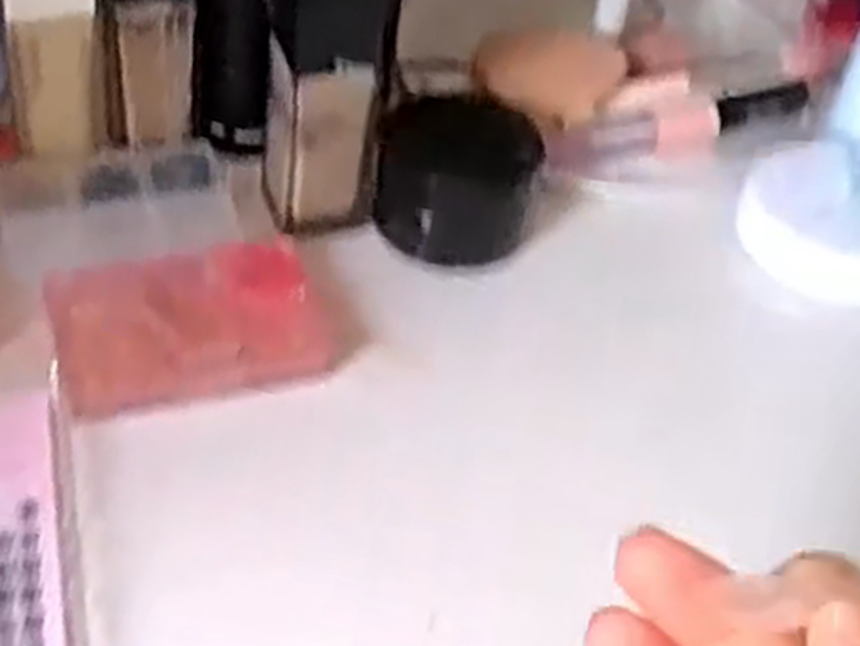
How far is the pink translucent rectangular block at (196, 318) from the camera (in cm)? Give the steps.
Opposite edges: (56, 359), (335, 309)
Physical size: about 9.1 cm
Apparent size = sqrt((335 - 56)^2 + (359 - 309)^2) = 283 px
Focal length: about 1340 px
Depth = focal length * physical size / apparent size = 1340 * 9.1 / 283 = 43.1 cm
